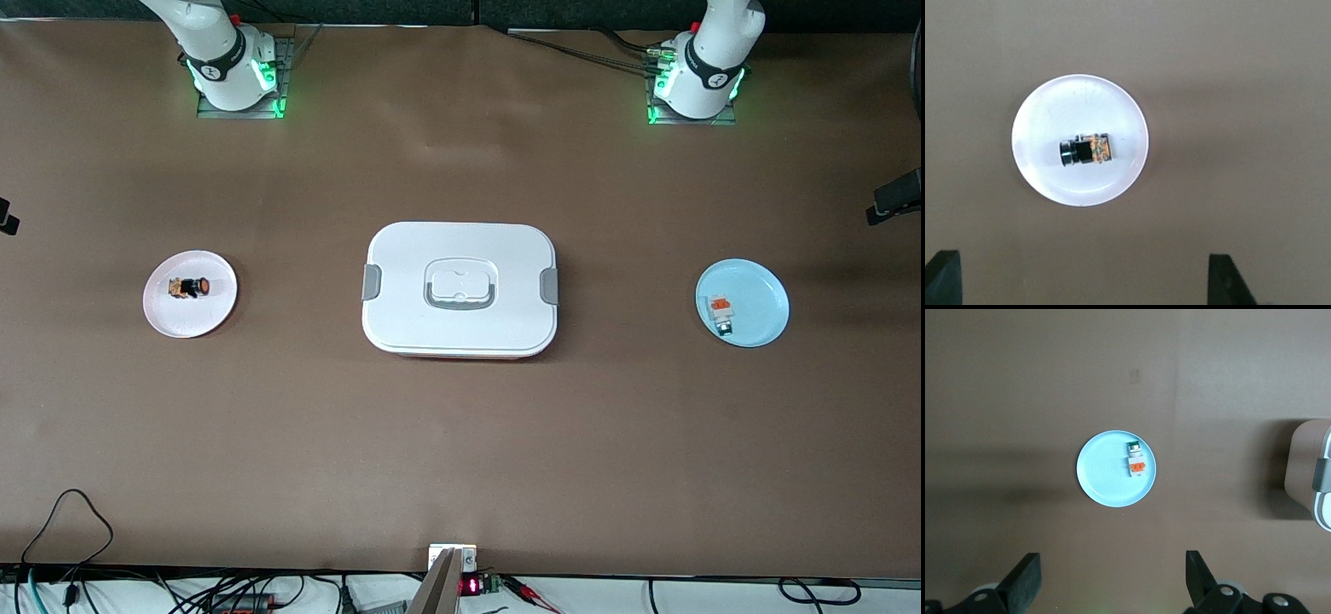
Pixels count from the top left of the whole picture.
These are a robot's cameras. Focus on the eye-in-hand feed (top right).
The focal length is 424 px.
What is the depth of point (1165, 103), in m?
0.581
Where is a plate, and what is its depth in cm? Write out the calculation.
Location: (1052, 117)
Edge pixels: (1011, 140), (1149, 140)
Size in pixels = 1149 - 1011 = 138 px
Real size ≈ 18.7 cm
Depth = focal length * real size / size in pixels = 424 * 18.7 / 138 = 57.5 cm
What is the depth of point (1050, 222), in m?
0.614
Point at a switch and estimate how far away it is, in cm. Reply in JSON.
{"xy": [1084, 151], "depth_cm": 56.0}
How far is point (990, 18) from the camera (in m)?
0.557
